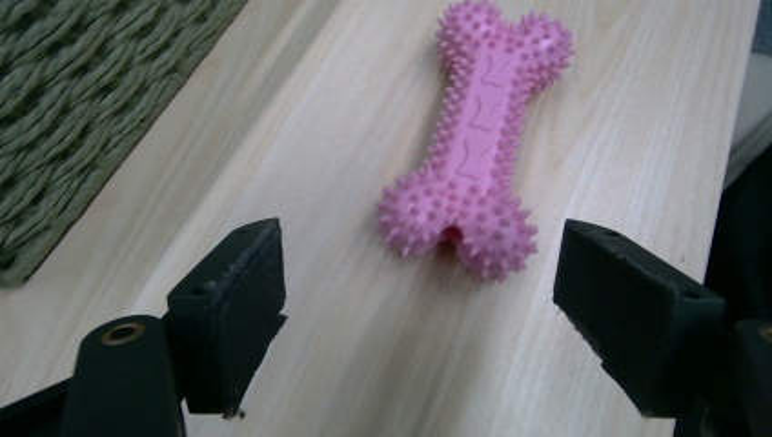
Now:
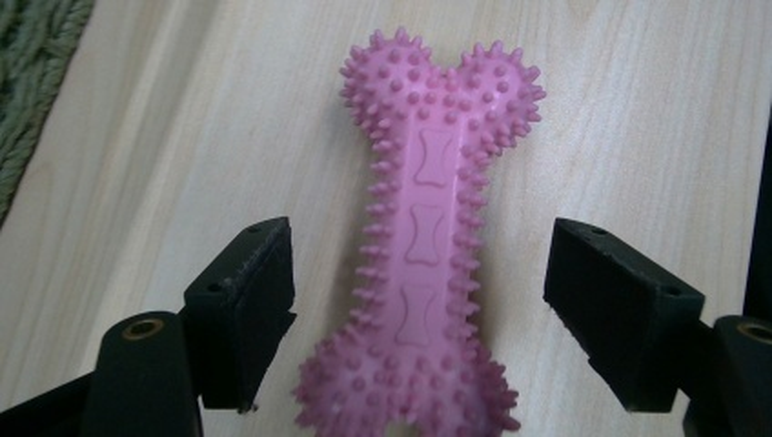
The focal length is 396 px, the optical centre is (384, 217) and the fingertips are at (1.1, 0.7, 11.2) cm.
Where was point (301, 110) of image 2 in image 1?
[399, 53]
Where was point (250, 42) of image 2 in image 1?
[370, 9]
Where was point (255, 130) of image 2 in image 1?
[365, 60]
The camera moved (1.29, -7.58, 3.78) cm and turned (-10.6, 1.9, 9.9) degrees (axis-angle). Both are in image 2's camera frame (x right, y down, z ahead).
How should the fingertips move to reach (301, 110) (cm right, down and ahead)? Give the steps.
In image 1: (399, 53)
Lens distortion: small
With the camera's turn undone = (399, 53) rotated by (10.6, -1.9, -9.9) degrees = (349, -40)
Parallax in y = -40 - 110 = -150 px
Pixels from centre = -40 - 217 = -257 px
Depth = (focal length × move down - pixels from centre × move ahead) / parallax = (396 × (-7.58) - (-257) × 3.78) / (-150) = (-3001.68 - (-971.46)) / (-150) = -2030.22 / (-150) = 13.5 cm
Right of the camera = (x - centre x) × depth / focal length = (301 - 384) × 13.5 / 396 = -2.8 cm
Down from the camera = (y - centre y) × depth / focal length = (110 - 217) × 13.5 / 396 = -3.6 cm
Offset = (right, down, depth) - fingertips = (-2.8, -3.6, 13.5) - (1.1, 0.7, 11.2) = (-3.9, -4.3, 2.3) cm
Between the fingers? no
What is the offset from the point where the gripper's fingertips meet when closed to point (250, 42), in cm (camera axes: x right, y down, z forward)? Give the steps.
In image 1: (370, 9)
Lens distortion: small
With the camera's turn undone = (370, 9) rotated by (10.6, -1.9, -9.9) degrees = (307, -89)
Parallax in y = -89 - 42 = -131 px
Pixels from centre = -89 - 217 = -306 px
Depth = (focal length × move down - pixels from centre × move ahead) / parallax = (396 × (-7.58) - (-306) × 3.78) / (-131) = (-3001.68 - (-1156.68)) / (-131) = -1845 / (-131) = 14.1 cm
Right of the camera = (x - centre x) × depth / focal length = (250 - 384) × 14.1 / 396 = -4.8 cm
Down from the camera = (y - centre y) × depth / focal length = (42 - 217) × 14.1 / 396 = -6.2 cm
Offset = (right, down, depth) - fingertips = (-4.8, -6.2, 14.1) - (1.1, 0.7, 11.2) = (-5.9, -6.9, 2.9) cm
Between the fingers? no
